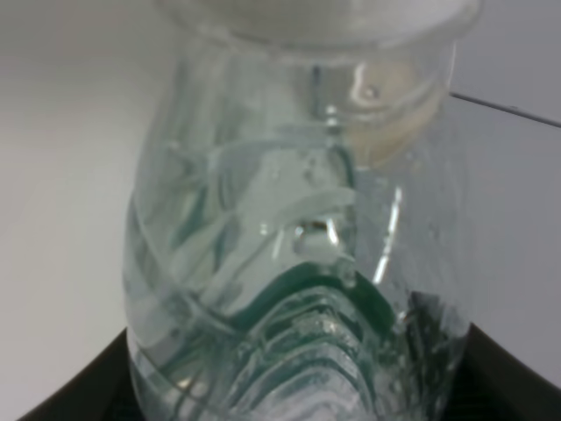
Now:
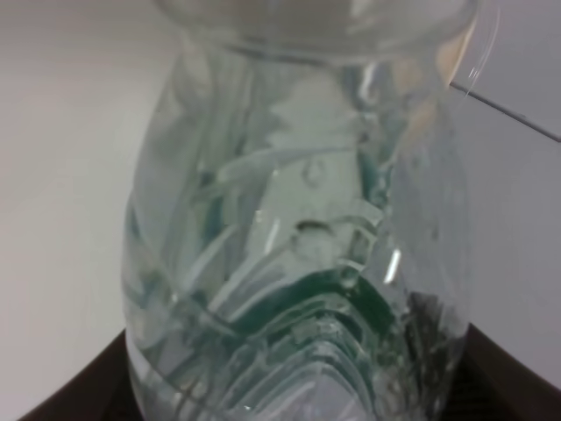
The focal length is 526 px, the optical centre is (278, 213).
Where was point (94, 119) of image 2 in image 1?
[88, 194]
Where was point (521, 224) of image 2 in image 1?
[529, 208]
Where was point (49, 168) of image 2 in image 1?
[55, 248]
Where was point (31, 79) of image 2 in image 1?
[19, 171]
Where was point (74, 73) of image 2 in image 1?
[59, 157]
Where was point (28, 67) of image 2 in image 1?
[14, 161]
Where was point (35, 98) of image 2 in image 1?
[27, 188]
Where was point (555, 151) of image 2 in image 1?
[545, 129]
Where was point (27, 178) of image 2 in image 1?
[36, 261]
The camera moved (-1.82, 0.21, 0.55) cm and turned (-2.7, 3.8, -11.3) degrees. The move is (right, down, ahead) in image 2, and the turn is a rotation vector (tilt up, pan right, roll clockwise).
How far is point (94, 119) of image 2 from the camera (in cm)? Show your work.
Same point in image 1: (88, 194)
Lens distortion: small
Corrected for the turn = (88, 194) rotated by (2.7, -3.8, 11.3) degrees = (57, 127)
Parallax in x = 57 − 94 = -37 px
Pixels from centre = 57 − 278 = -221 px
Depth = (focal length × move right − pixels from centre × move ahead) / parallax = (526 × (-1.82) − (-221) × 0.55) / (-37) = (-957.32 − (-121.55)) / (-37) = -835.77 / (-37) = 22.6 cm
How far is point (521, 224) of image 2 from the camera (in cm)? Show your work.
Same point in image 1: (529, 208)
Lens distortion: small
Corrected for the turn = (529, 208) rotated by (2.7, -3.8, 11.3) degrees = (486, 228)
Parallax in x = 486 − 521 = -35 px
Pixels from centre = 486 − 278 = 208 px
Depth = (focal length × move right − pixels from centre × move ahead) / parallax = (526 × (-1.82) − 208 × 0.55) / (-35) = (-957.32 − 114.4) / (-35) = -1071.72 / (-35) = 30.6 cm
